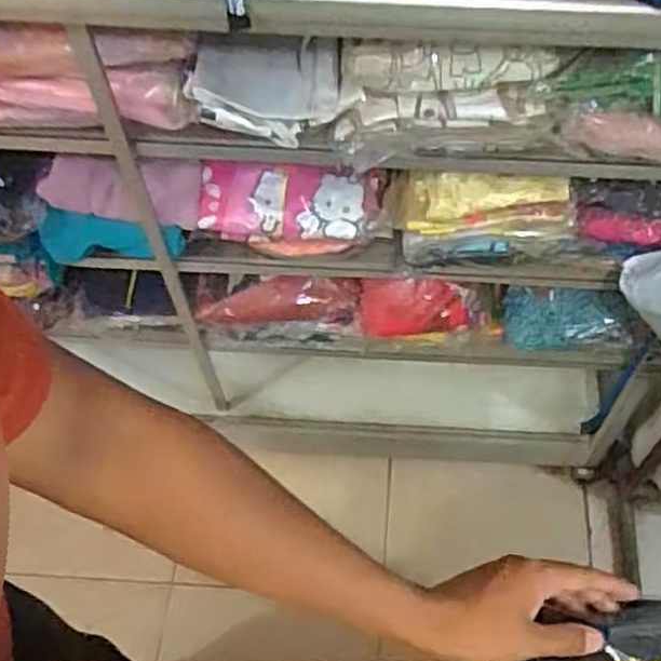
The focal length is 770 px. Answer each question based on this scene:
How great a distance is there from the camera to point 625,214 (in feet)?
3.237

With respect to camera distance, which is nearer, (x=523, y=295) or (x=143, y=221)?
(x=143, y=221)

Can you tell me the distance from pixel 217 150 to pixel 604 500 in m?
1.029

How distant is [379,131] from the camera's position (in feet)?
2.730

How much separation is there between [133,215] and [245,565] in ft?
2.062

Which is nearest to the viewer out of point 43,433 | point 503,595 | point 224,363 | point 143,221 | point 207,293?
point 43,433

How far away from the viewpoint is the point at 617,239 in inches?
39.57

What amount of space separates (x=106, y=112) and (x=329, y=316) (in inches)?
17.62

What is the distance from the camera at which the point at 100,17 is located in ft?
2.386

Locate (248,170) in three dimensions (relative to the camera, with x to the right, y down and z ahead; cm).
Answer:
(-10.4, -20.6, 101.4)

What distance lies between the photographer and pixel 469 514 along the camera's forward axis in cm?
146.6

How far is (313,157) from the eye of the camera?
2.859ft

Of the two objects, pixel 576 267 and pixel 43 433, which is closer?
pixel 43 433

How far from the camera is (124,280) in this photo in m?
1.131

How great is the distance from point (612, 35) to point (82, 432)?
53.8 centimetres

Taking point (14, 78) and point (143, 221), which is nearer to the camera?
point (14, 78)

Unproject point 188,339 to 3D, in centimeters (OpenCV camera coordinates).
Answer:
(-22.4, 1.6, 123.6)

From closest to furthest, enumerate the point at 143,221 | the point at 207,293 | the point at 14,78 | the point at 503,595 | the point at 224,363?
the point at 503,595
the point at 14,78
the point at 143,221
the point at 207,293
the point at 224,363

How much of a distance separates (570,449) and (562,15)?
3.041ft

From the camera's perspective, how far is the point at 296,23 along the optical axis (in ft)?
2.237

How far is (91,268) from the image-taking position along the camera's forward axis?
111.1 centimetres

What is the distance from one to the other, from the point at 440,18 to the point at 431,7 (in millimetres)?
13

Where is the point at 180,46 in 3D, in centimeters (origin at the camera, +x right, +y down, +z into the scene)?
(-15.4, -29.3, 82.8)
